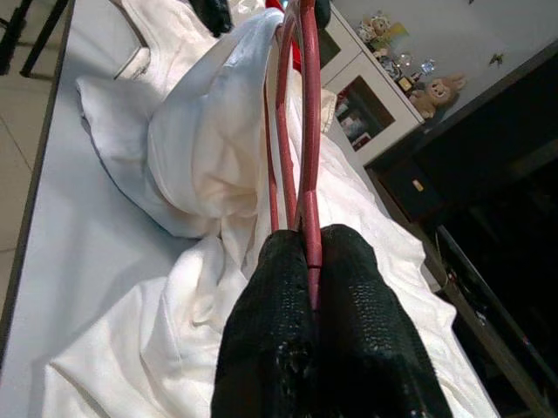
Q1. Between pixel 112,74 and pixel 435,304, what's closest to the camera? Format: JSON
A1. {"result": "pixel 112,74"}

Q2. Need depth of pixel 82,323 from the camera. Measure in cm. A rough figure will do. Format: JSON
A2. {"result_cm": 18}

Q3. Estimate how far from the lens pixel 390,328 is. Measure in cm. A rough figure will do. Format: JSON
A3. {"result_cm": 6}

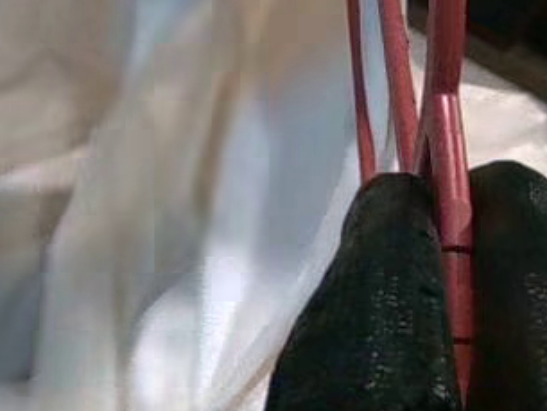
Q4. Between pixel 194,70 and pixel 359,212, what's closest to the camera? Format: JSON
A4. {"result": "pixel 359,212"}

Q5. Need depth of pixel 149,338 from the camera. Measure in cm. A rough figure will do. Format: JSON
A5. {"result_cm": 28}

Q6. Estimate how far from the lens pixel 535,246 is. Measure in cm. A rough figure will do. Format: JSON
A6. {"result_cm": 7}

